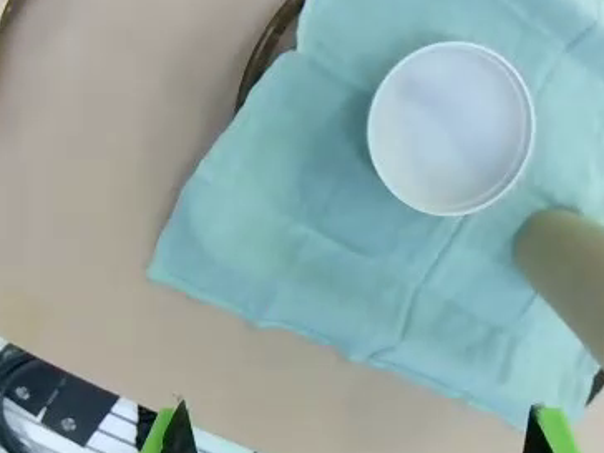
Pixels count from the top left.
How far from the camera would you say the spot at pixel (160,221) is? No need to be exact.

0.43m.

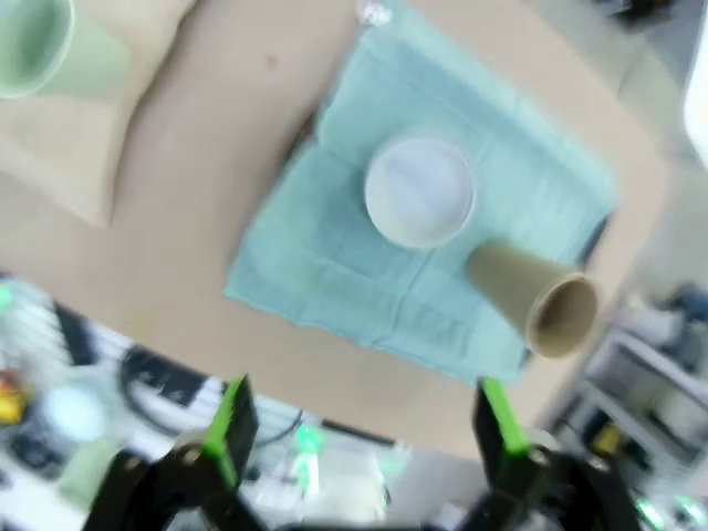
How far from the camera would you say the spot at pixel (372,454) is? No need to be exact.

0.72m.

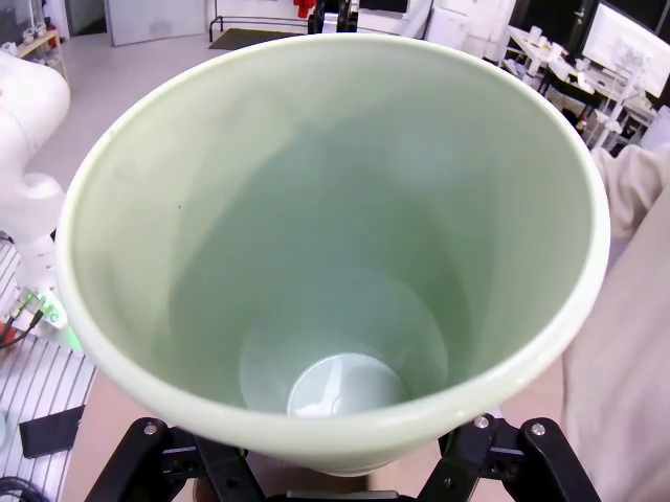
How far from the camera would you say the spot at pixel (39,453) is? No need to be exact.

0.39m.

